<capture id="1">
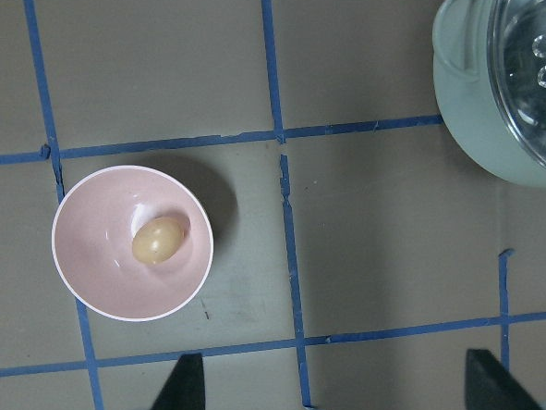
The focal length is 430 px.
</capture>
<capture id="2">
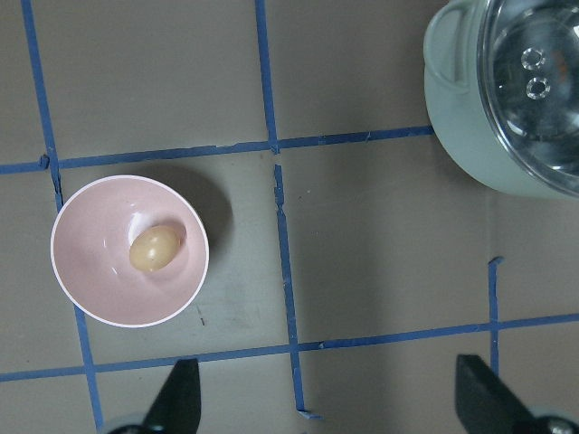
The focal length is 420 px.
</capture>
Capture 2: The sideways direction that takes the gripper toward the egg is left.
